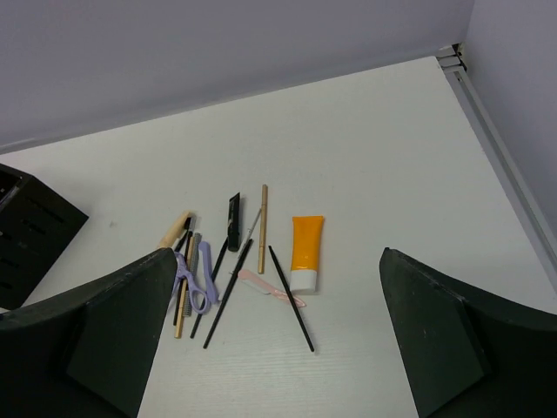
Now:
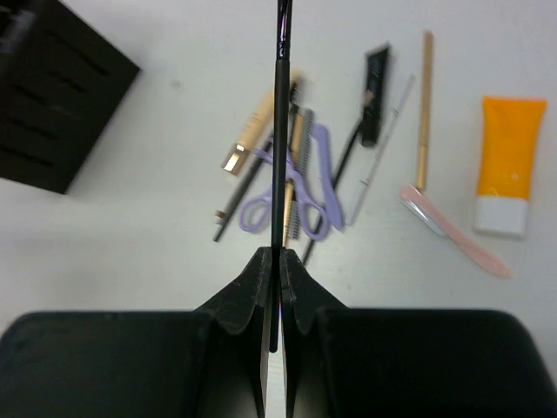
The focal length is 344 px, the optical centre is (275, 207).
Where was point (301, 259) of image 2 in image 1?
[192, 328]
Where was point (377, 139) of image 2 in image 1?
[239, 247]
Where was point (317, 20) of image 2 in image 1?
[202, 182]
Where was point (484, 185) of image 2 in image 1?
[293, 265]
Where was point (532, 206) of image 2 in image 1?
[321, 275]
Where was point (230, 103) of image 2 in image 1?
[148, 233]
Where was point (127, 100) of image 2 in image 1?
[76, 237]
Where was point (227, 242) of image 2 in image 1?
hidden
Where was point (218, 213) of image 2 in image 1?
hidden
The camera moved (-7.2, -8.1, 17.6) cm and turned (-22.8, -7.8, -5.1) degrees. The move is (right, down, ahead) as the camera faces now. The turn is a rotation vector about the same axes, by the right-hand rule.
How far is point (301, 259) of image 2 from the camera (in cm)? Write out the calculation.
Match in image 1: (192, 328)
Lens distortion: small
Without the rotation = (192, 328) rotated by (22.8, 7.8, 5.1) degrees = (240, 180)
Shift in y = 180 − 259 = -79 px
Pixels from centre = 180 − 207 = -27 px
Depth = (focal length × move down − pixels from centre × move ahead) ÷ shift = (344 × (-8.1) − (-27) × 17.6) ÷ (-79) = (-2786.4 − (-475.2)) ÷ (-79) = -2311.2 ÷ (-79) = 29.3 cm
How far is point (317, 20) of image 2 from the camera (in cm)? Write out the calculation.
Match in image 1: (202, 182)
Lens distortion: small
Without the rotation = (202, 182) rotated by (22.8, 7.8, 5.1) degrees = (254, 29)
Shift in x = 254 − 317 = -63 px
Pixels from centre = 254 − 275 = -21 px
Depth = (focal length × move right − pixels from centre × move ahead) ÷ shift = (344 × (-7.2) − (-21) × 17.6) ÷ (-63) = (-2476.8 − (-369.6)) ÷ (-63) = -2107.2 ÷ (-63) = 33.4 cm
